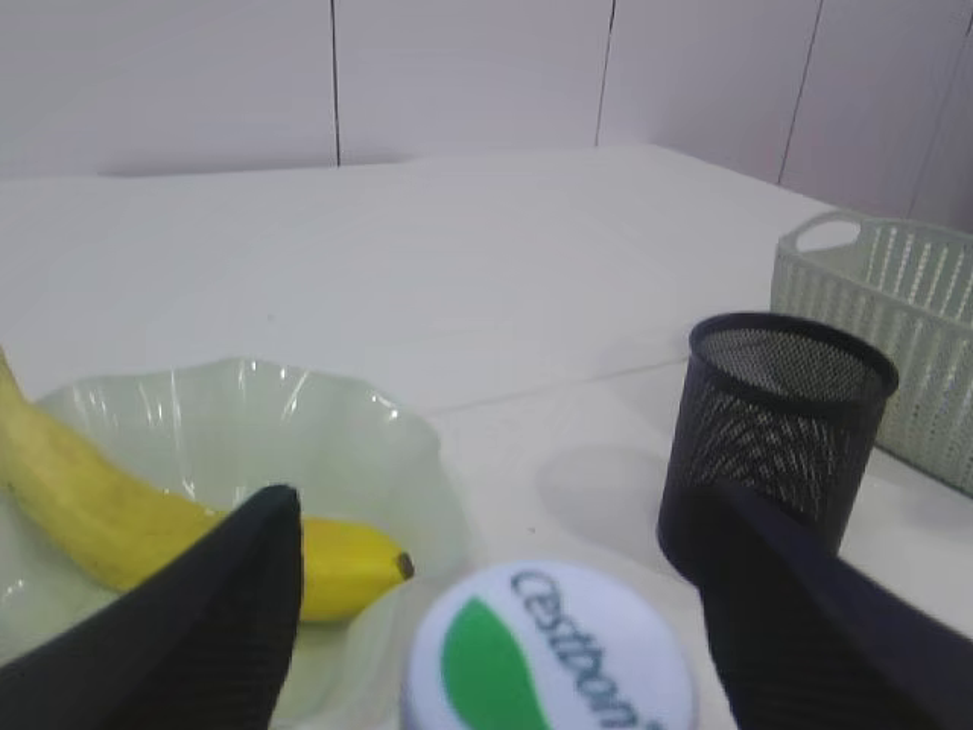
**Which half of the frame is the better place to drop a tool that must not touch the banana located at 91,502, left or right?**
right

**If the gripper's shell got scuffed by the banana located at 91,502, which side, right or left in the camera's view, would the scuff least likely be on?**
right

